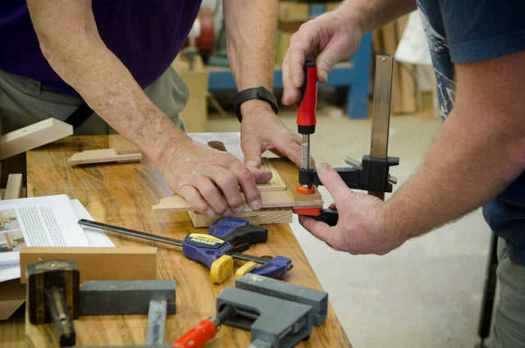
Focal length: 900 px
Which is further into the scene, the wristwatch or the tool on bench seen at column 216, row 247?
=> wristwatch
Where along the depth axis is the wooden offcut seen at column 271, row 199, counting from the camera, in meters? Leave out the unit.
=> 1.230
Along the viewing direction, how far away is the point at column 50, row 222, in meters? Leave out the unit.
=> 1.191
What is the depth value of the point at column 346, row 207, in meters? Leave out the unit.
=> 1.168
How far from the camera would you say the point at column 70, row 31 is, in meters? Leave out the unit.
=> 1.294
